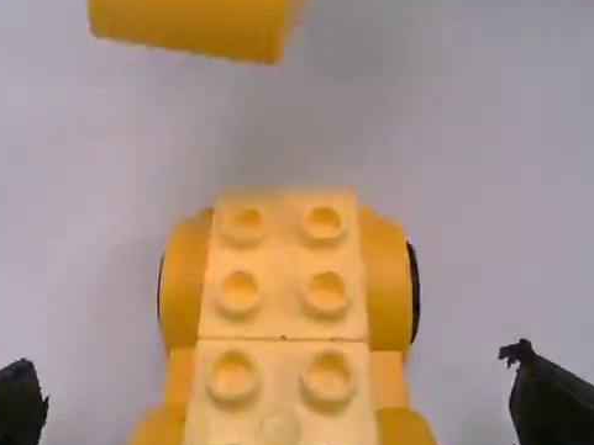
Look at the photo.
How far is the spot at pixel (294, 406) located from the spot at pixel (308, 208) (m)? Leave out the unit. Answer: 0.042
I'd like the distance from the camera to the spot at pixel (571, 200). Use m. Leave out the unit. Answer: 0.162
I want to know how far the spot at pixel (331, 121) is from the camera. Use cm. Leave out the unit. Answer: 18.5
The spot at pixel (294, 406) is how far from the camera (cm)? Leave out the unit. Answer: 8.1
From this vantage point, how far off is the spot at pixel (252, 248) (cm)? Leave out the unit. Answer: 10.1
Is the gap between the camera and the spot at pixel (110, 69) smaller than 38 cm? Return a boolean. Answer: True
